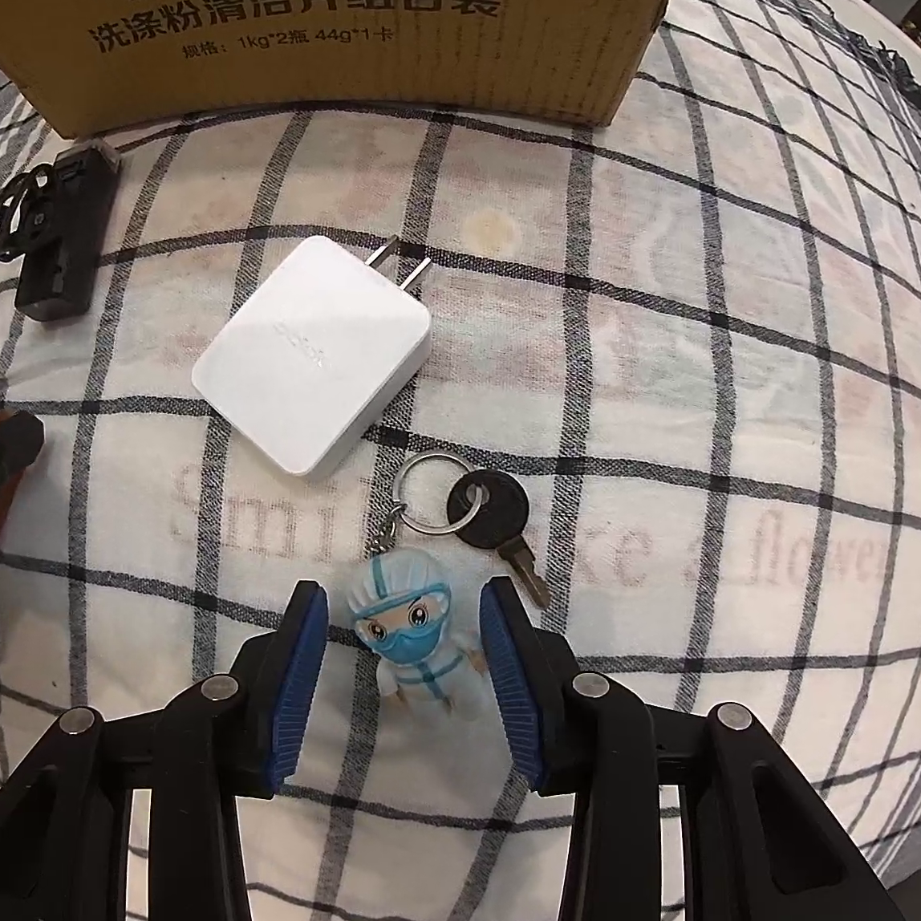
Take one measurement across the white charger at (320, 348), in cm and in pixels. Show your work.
Physical size ~ 5.3 cm
Endpoints: (245, 437), (382, 276)
Apparent size = sqrt((382 - 245)**2 + (437 - 276)**2) = 211 px
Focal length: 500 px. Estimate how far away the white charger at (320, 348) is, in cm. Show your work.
Depth = focal length * physical size / apparent size = 500 * 5.3 / 211 = 12.6 cm
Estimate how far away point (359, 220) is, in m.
0.143
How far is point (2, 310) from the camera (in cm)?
14.9
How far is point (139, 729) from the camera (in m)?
0.068
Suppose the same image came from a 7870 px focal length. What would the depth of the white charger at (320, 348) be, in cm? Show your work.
Depth = focal length * physical size / apparent size = 7870 * 5.3 / 211 = 197.7 cm
